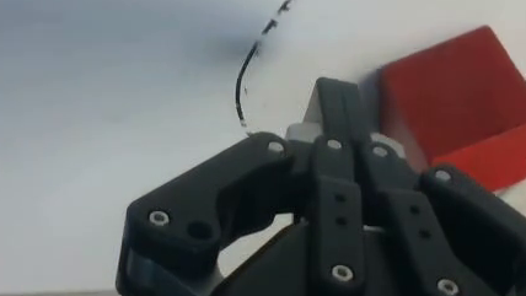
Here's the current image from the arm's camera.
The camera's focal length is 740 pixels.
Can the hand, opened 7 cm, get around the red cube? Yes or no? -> yes
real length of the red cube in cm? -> 6.9 cm
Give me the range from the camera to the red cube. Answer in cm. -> 29.0 cm
